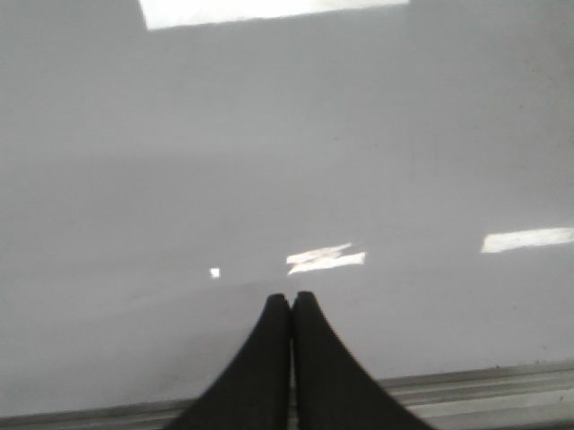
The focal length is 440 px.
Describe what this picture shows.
A dark gripper points at a smooth, pale grey surface with bright white patches on it and a strip along its lower edge.
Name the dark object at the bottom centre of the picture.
It is the robot's or hand-held tool's gripper.
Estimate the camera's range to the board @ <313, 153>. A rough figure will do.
It's about 16 cm away.
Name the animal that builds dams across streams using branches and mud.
The beaver
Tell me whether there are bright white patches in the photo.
Yes, there are several bright white patches.
